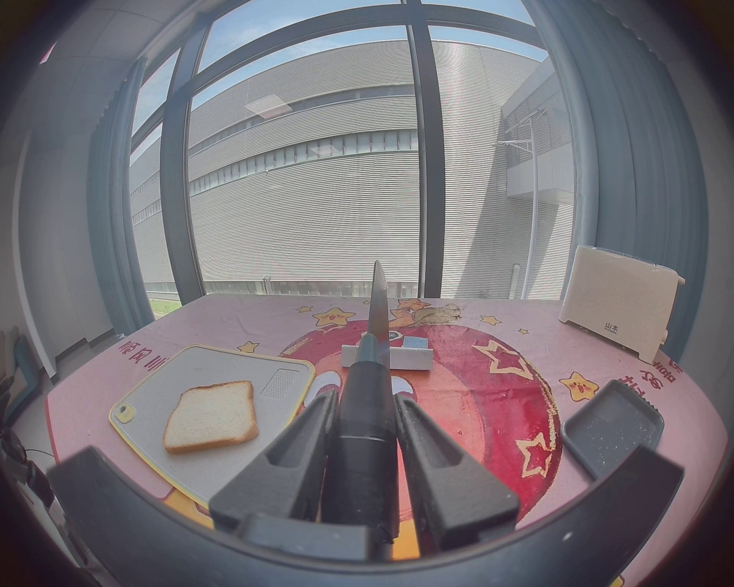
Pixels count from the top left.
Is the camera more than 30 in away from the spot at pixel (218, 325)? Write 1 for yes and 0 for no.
0
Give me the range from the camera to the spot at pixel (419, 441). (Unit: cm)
The spot at pixel (419, 441) sits about 6 cm away.
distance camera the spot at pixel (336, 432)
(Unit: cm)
Its depth is about 6 cm.
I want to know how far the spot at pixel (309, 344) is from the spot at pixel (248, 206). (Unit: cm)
Straight line: 96 cm.
